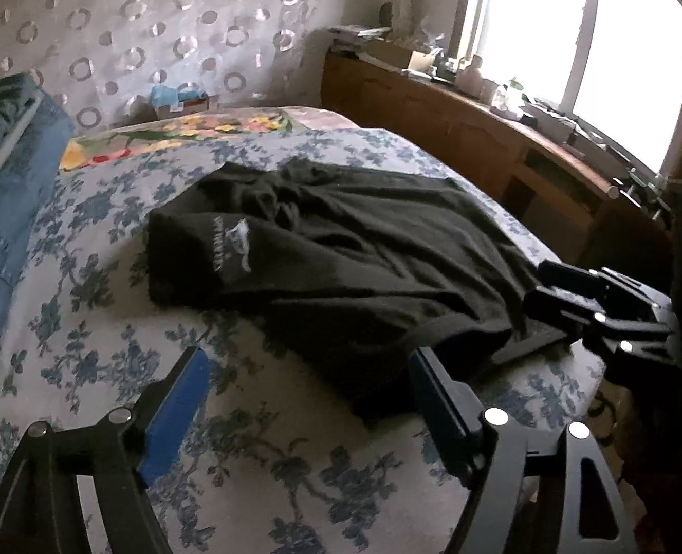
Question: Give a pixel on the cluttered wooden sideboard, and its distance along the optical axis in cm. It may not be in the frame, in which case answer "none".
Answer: (470, 123), 118 centimeters

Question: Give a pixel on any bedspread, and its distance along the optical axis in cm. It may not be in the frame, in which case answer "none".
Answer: (110, 318), 16 centimeters

